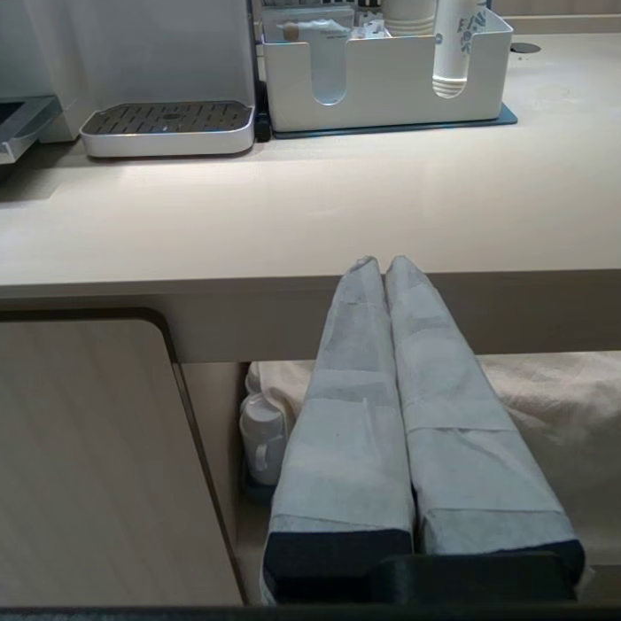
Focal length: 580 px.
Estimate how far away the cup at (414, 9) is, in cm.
68.9
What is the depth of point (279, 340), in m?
0.523
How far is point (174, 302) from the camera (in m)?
0.494
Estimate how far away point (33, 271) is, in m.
0.489
